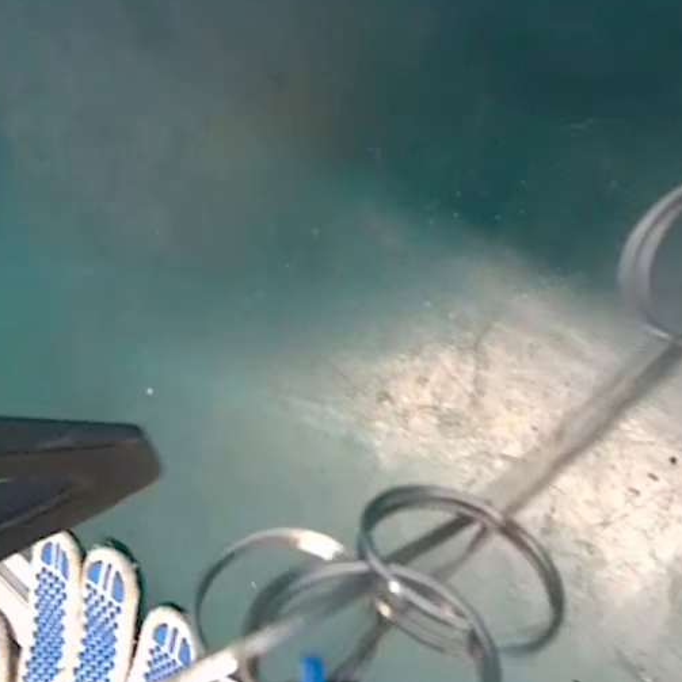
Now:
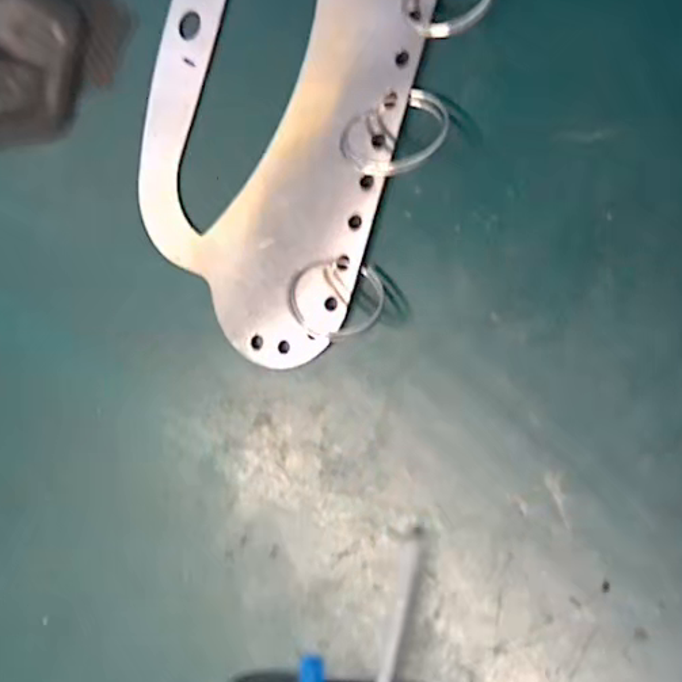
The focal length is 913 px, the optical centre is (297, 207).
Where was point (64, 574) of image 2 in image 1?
[258, 547]
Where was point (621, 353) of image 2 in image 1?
[645, 285]
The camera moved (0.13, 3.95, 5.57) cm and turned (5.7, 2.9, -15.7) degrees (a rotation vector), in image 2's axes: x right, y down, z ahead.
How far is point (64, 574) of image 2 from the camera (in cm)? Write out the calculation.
In image 1: (258, 547)
Lens distortion: small, but non-square pixels can throw off triangulation
Depth by eye ≈ 26.8 cm
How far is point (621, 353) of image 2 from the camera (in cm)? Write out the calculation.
In image 1: (645, 285)
Lens distortion: small, but non-square pixels can throw off triangulation
Depth by eye ≈ 19.6 cm
